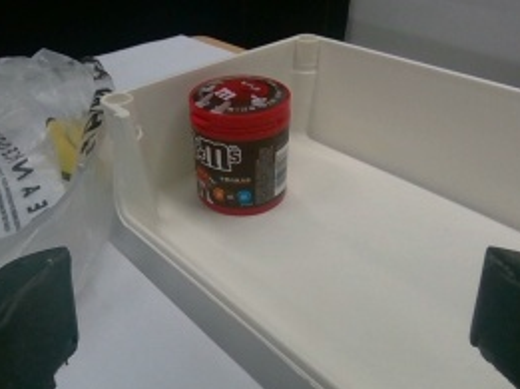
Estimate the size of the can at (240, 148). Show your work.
True span ≈ 8.9 cm
Endpoints: (240, 76), (240, 214)
Span in pixels = 214 − 76 = 138 px
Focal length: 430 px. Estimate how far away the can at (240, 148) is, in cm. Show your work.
Depth = focal length × true span ÷ span in pixels = 430 × 8.9 ÷ 138 = 27.7 cm
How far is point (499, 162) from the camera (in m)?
0.279
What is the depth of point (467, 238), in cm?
27.8
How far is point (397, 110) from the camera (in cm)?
31.6
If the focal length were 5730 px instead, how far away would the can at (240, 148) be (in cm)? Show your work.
Depth = focal length × true span ÷ span in pixels = 5730 × 8.9 ÷ 138 = 369.5 cm
